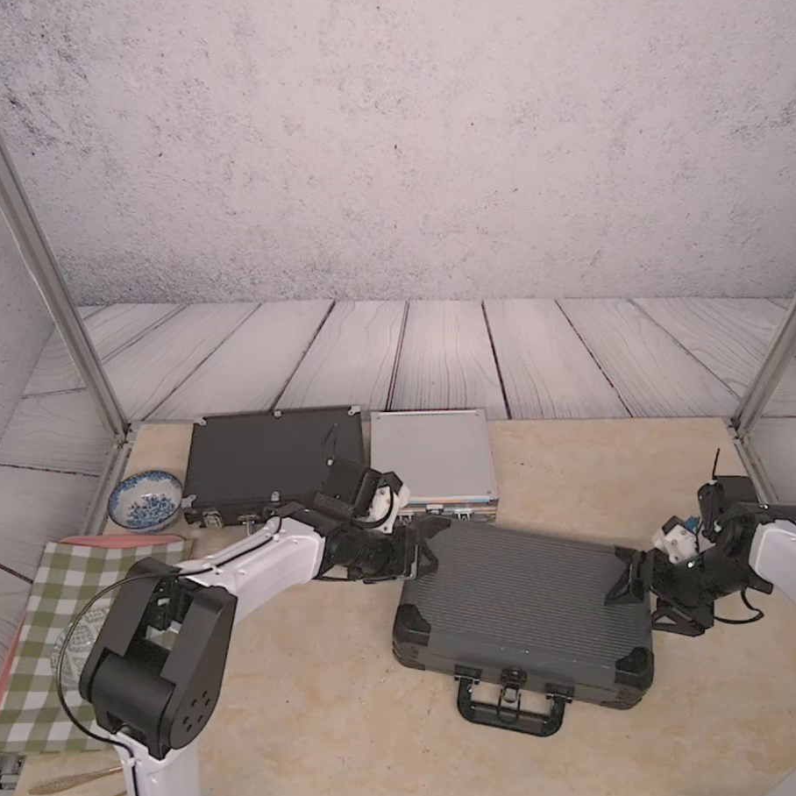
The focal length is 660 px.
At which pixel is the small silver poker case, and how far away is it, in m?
(447, 459), 1.098 m
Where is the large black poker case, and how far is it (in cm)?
(526, 625), 86.7 cm
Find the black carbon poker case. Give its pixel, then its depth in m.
(262, 453), 1.121 m
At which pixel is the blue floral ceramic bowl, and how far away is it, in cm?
(148, 501), 110.4 cm
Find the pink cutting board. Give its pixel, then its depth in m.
(133, 539), 1.059 m
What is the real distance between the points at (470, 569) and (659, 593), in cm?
24.9
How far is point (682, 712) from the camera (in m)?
0.89
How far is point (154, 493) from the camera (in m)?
1.11
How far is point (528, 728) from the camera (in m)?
0.86
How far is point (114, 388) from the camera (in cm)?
120.9
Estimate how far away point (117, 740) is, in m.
0.54
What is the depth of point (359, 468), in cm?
77.1
